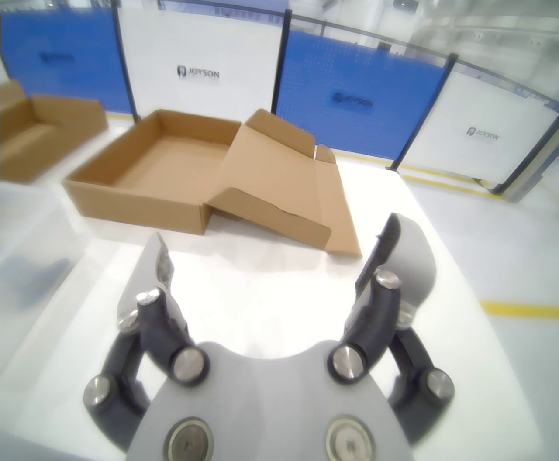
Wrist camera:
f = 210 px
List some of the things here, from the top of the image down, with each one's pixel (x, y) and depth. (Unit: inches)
1. white partition panel: [222, 67], 75.8 in
2. blue partition panel: [353, 97], 80.0 in
3. white partition panel: [475, 128], 86.3 in
4. open brown cardboard box: [170, 170], 17.4 in

